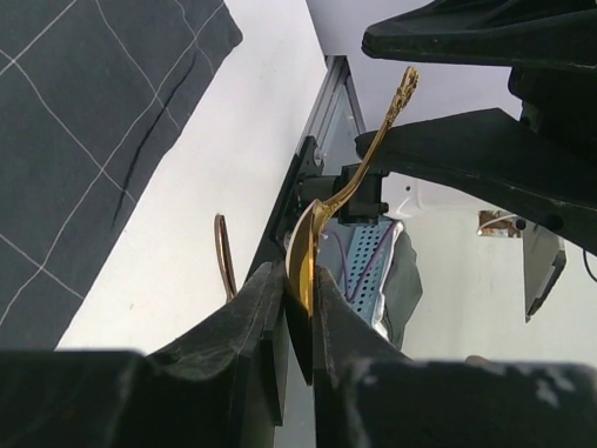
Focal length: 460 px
- Let me know the depth of the point at [39, 200].
- Close to 30.4 centimeters.
- Does the point at [308, 44] sit beyond the 110 centimeters mark from the camera?
- no
- Does the point at [87, 362] lie beyond 2 centimeters of the camera?
- yes
- which of the point at [322, 179] and the point at [18, 78] does the camera see from farther away
- The point at [322, 179].
